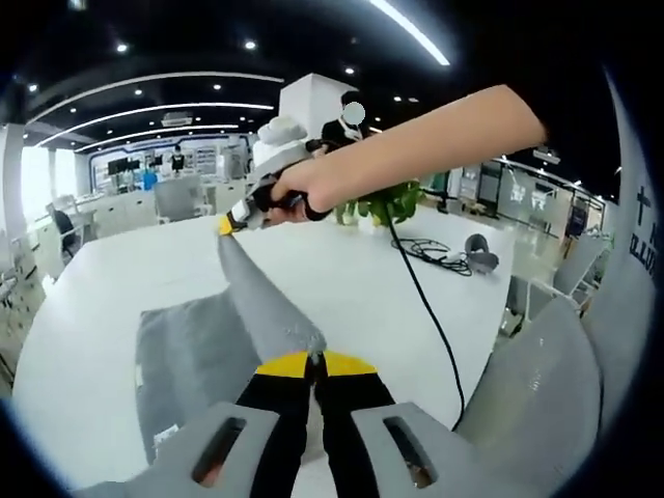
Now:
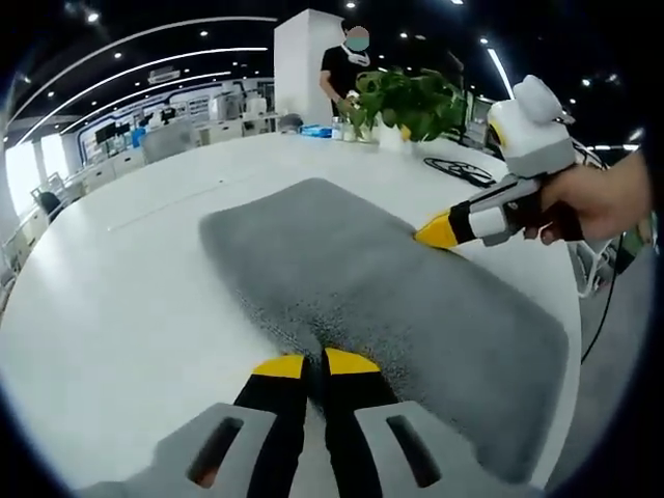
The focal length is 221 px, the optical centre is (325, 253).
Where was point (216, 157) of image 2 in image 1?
hidden
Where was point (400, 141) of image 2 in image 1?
[373, 226]
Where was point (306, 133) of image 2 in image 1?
hidden
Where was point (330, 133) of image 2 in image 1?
hidden
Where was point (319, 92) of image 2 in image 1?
hidden
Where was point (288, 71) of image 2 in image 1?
hidden
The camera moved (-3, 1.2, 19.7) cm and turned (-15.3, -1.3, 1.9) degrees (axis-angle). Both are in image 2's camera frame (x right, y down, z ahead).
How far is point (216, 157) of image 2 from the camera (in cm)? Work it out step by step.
In image 1: hidden, so can't triangulate
Estimated depth ≈ 55.5 cm
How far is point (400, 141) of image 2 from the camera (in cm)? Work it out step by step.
In image 1: (373, 226)
Lens distortion: too large to triangulate
Estimated depth ≈ 58.3 cm
